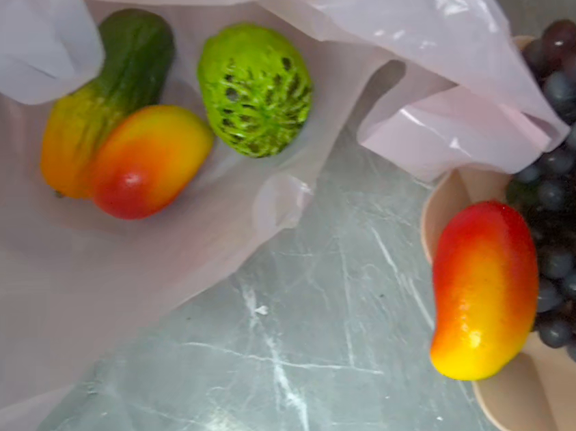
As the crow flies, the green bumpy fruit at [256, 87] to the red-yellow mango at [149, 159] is 8 cm.
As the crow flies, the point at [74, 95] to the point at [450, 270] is 26 cm.
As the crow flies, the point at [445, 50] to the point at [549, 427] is 18 cm.
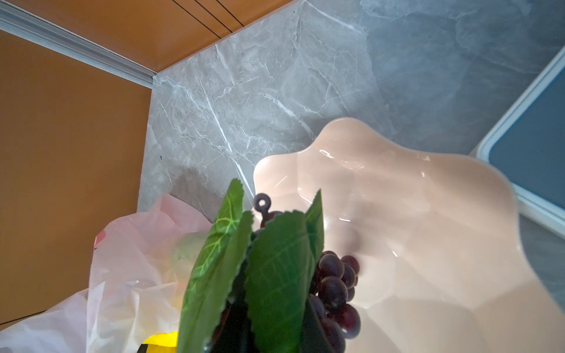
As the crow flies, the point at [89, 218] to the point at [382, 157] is 73 cm.
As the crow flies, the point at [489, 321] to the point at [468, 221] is 6 cm.
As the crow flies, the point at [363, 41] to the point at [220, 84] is 27 cm.
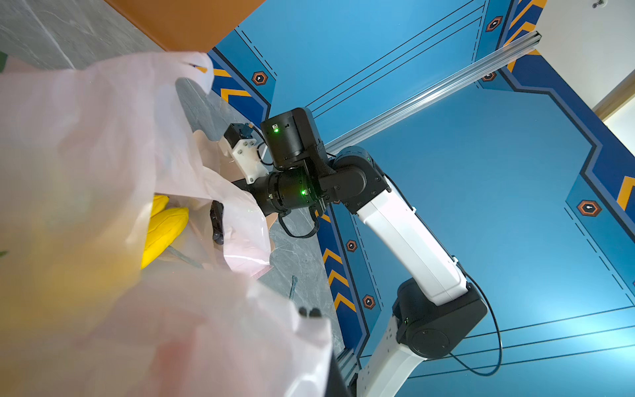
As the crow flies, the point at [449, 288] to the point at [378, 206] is 15 cm.
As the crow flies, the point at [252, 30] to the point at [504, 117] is 83 cm.
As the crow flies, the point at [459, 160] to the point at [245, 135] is 76 cm.
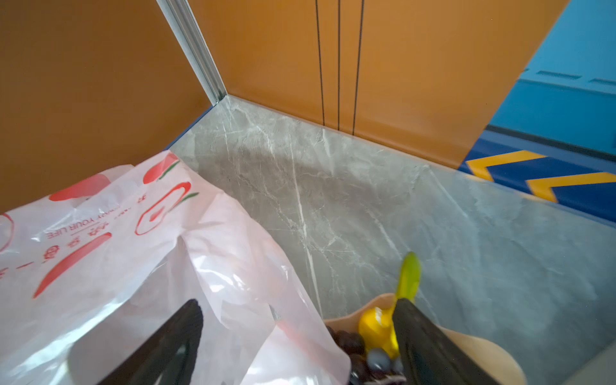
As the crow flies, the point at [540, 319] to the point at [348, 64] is 41 cm.
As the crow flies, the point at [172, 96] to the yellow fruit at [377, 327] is 62 cm.
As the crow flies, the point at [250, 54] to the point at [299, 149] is 23 cm.
